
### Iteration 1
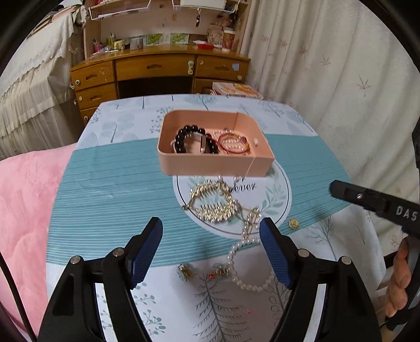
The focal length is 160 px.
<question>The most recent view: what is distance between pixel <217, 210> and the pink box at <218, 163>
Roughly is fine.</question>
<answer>around 7 centimeters</answer>

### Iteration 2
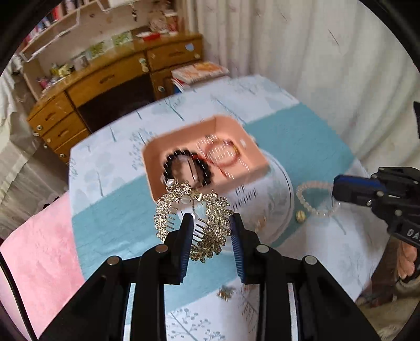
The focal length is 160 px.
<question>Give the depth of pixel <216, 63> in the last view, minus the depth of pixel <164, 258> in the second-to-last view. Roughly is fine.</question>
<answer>63 centimeters</answer>
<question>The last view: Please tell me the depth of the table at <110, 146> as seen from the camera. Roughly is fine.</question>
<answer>around 32 centimeters</answer>

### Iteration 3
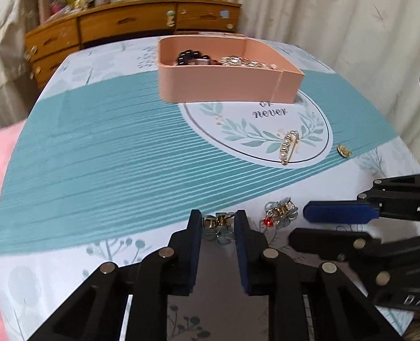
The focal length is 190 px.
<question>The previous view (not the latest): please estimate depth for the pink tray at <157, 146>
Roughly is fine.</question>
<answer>around 28 centimeters</answer>

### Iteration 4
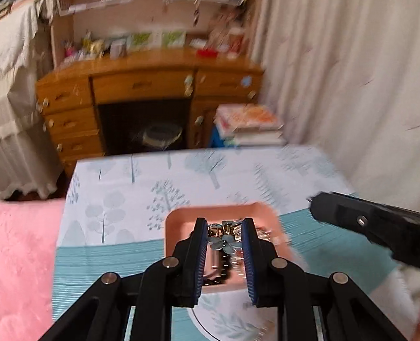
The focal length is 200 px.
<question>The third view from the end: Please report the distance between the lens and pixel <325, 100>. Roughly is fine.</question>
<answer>around 38 centimeters</answer>
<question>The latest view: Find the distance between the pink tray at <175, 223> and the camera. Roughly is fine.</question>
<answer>around 31 centimeters</answer>
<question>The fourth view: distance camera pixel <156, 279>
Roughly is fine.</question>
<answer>around 7 centimeters</answer>
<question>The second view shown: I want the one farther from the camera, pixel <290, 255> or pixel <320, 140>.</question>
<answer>pixel <320, 140></answer>
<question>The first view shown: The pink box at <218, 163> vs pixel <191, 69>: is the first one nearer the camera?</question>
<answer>yep</answer>
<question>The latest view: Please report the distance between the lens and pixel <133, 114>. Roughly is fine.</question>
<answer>around 120 centimeters</answer>
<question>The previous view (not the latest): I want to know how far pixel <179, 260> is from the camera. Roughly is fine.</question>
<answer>around 8 centimeters</answer>
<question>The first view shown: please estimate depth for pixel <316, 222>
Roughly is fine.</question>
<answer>around 23 centimeters</answer>
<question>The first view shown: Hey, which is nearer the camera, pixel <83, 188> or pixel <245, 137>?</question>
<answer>pixel <83, 188></answer>
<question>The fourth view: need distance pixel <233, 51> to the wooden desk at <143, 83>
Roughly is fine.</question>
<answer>around 54 centimeters</answer>
